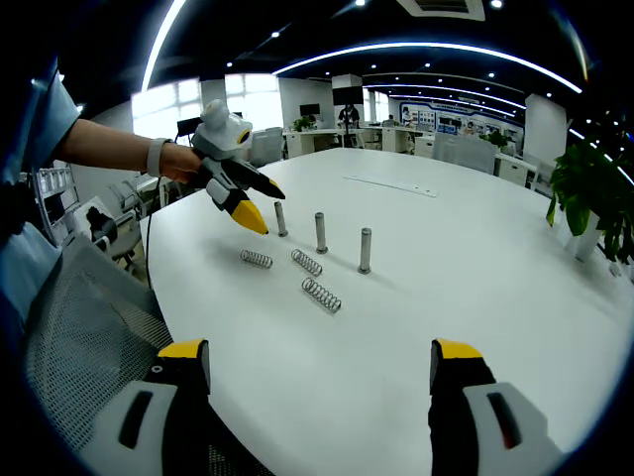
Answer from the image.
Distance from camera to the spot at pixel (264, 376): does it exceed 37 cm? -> No
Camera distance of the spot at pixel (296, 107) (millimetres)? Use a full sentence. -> In this image, the depth of the spot at pixel (296, 107) is roughly 4979 mm.
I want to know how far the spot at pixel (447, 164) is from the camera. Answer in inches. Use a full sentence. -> The distance from the camera to the spot at pixel (447, 164) is 32.8 in.
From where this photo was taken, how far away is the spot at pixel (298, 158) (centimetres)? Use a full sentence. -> The spot at pixel (298, 158) appears at a camera distance of 100.1 cm.
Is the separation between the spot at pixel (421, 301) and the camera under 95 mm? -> No
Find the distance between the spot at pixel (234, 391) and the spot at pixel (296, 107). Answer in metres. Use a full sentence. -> The segment joining the spot at pixel (234, 391) and the spot at pixel (296, 107) has a length of 6.312 m.
